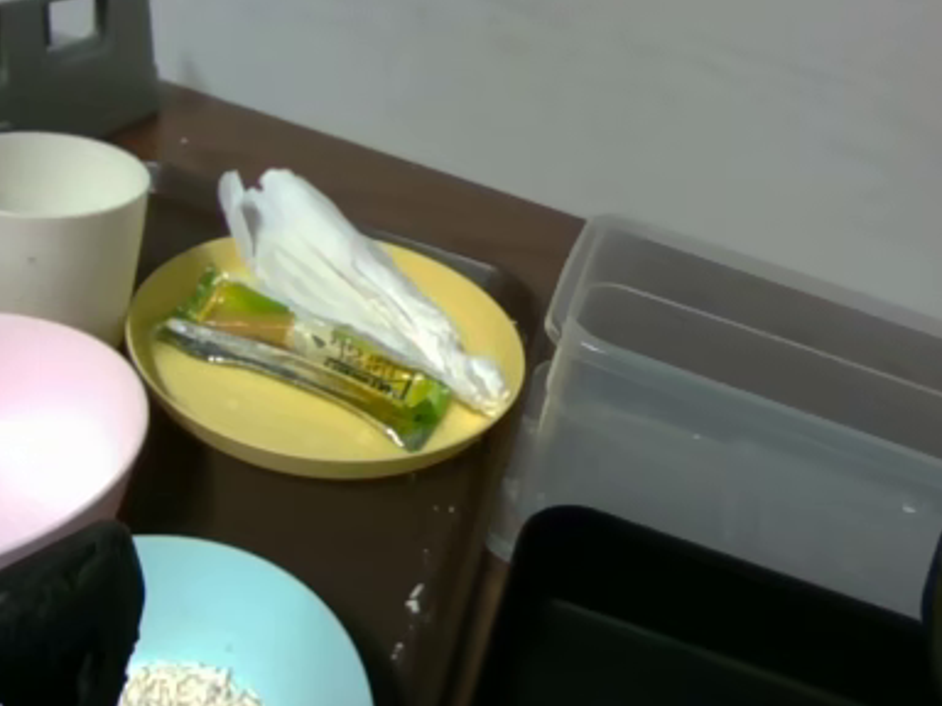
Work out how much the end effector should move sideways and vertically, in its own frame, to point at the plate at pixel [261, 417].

Aligning the claw with the plate at pixel [261, 417] in the gripper's own frame takes 4.5 in left and 4.6 in down.

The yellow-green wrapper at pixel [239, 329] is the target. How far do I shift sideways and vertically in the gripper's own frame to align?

The gripper should go 5.2 in left and 3.7 in down.

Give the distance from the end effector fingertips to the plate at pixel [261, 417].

That's about 10.9 in.

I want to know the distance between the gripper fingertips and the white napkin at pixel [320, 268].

approx 13.5 in

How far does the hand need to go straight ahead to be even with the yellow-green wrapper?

Still 10.1 in.

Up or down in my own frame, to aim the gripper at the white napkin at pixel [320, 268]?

For pointing at the white napkin at pixel [320, 268], the required vertical shift in the gripper's own frame is down.

